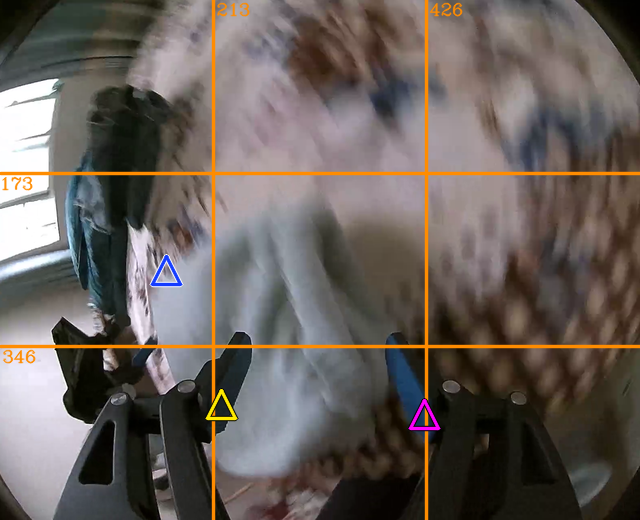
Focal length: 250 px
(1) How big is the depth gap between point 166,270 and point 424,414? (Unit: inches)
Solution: Roughly 18.6 in
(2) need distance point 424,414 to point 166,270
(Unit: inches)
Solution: Roughly 24.7 in
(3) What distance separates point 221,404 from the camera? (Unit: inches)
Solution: Roughly 2.8 in
